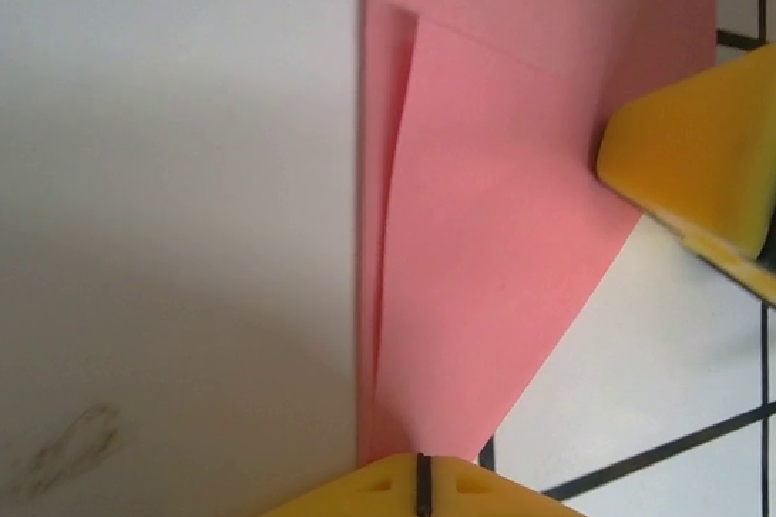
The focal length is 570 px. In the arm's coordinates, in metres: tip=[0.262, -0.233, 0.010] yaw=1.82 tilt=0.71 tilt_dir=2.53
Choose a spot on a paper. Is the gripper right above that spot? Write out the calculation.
Paper: at (509, 42)
Where the gripper would land: (411, 477)
Gap right in the picture ≈ 0.020 m
Gap up in the picture ≈ 0.078 m
Picture right, in the arm's axes = (cos(yaw), sin(yaw)) = (cos(1.82), sin(1.82)) = (-0.247, 0.969)
Picture up, in the arm's axes = (-sin(yaw), cos(yaw)) = (-0.969, -0.247)
Move = gap right · picture right + gap up · picture up = 0.020 · (-0.247, 0.969) + 0.078 · (-0.969, -0.247) = (-0.081, 0.000) m
Goal = tip + move = (0.262, -0.233) + (-0.081, 0.000) = (0.181, -0.233) m
Distance to move = √((-0.081)² + 0.000²) = 0.081 m
Lined up (within 0.02 m)? 0.081 ≥ 0.02, so no
